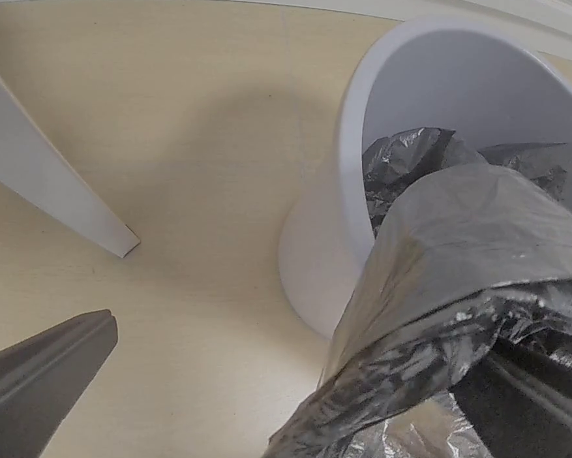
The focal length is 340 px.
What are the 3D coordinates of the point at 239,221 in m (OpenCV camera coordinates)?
(-0.050, -0.007, 0.359)

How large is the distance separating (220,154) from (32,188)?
0.26 meters

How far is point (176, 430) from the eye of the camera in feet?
0.98

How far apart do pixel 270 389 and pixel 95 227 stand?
0.23 metres

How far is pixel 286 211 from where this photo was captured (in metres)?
0.37

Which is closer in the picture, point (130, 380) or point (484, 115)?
point (484, 115)

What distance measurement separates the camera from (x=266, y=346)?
340 mm

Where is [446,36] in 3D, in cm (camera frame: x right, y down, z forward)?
(9.8, -11.0, 16.9)

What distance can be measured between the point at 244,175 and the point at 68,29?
0.32 meters

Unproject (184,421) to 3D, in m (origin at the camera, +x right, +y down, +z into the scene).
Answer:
(-0.092, 0.187, 0.304)

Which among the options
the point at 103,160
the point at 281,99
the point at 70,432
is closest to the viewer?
the point at 70,432

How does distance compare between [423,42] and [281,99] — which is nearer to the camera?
[423,42]

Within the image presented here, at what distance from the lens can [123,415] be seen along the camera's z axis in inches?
11.40

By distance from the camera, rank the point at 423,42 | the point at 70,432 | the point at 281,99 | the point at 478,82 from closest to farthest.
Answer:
the point at 423,42 < the point at 478,82 < the point at 70,432 < the point at 281,99

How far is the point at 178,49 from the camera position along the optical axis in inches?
14.97

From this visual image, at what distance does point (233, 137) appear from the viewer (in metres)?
0.38

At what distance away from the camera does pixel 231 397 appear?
1.049 ft

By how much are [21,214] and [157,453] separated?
27.6cm

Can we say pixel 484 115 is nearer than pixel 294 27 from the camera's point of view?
Yes

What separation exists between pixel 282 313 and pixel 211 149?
194 millimetres

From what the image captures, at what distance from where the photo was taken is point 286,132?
39.3 centimetres

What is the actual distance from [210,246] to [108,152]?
0.15 m

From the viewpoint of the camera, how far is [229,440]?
0.31m
